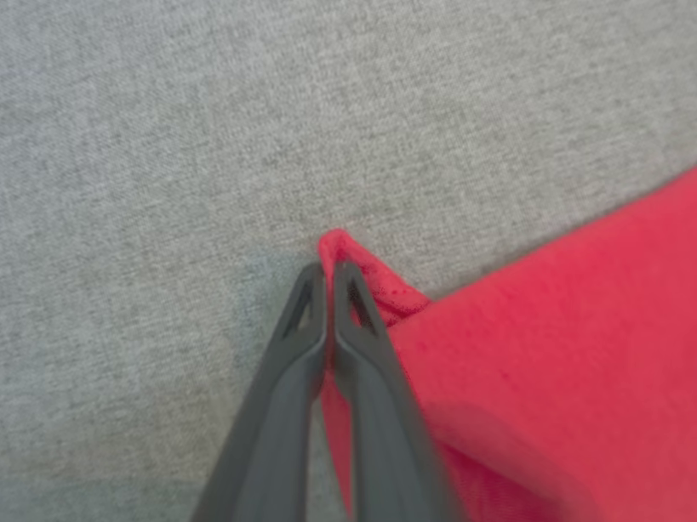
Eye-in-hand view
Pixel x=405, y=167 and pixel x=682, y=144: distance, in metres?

Close to 0.068 metres.

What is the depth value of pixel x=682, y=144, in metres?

It's roughly 0.104 metres from the lens.

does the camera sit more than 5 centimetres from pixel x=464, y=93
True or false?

True

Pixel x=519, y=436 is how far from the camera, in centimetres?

Its depth is about 9.5 centimetres.

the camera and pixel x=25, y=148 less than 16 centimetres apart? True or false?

True

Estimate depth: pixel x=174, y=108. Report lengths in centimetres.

Estimated at 10.0 centimetres.

